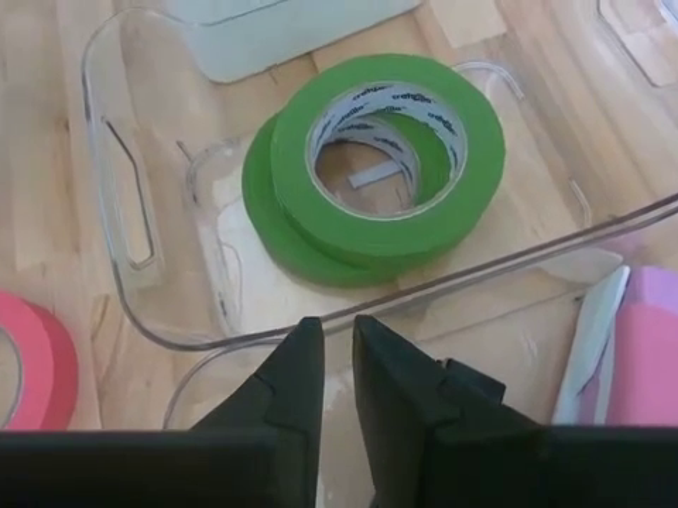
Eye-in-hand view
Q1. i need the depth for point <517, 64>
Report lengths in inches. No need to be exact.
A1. 13 in

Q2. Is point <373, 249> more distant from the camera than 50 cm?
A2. nope

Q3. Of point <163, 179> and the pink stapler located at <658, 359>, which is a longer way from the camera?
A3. point <163, 179>

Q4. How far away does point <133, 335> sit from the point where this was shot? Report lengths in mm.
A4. 265 mm

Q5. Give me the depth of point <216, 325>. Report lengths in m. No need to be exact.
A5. 0.27 m

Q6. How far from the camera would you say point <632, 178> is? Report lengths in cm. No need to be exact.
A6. 29 cm

